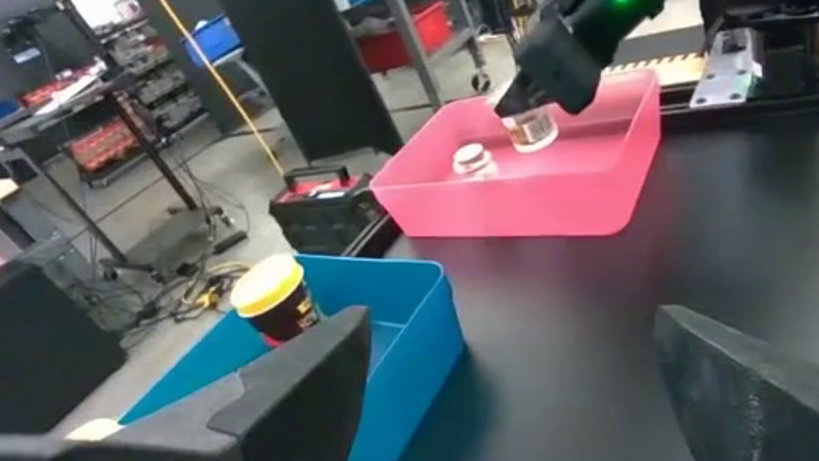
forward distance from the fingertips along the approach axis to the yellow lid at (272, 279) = 0.22 metres.
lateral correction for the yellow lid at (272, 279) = Left.
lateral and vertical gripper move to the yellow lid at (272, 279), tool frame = Left: 0.14 metres, then down: 0.09 metres.
